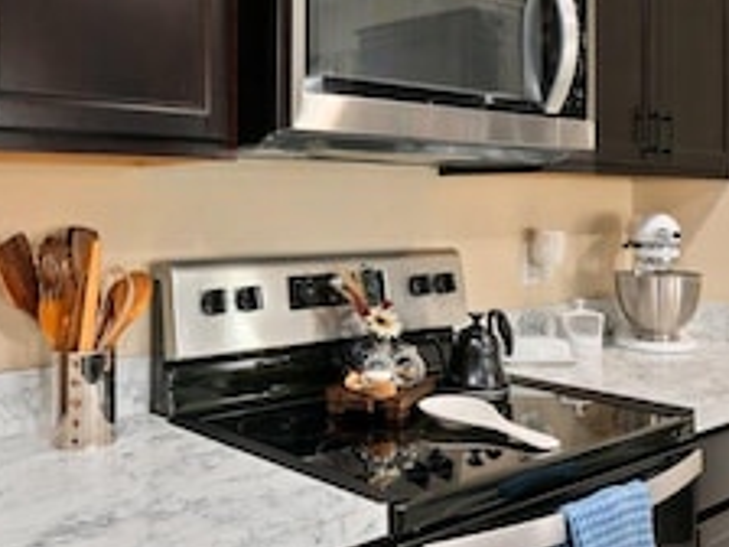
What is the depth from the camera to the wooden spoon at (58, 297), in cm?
151.5
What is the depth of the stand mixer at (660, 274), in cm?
248.8
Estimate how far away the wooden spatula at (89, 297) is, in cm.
151.0
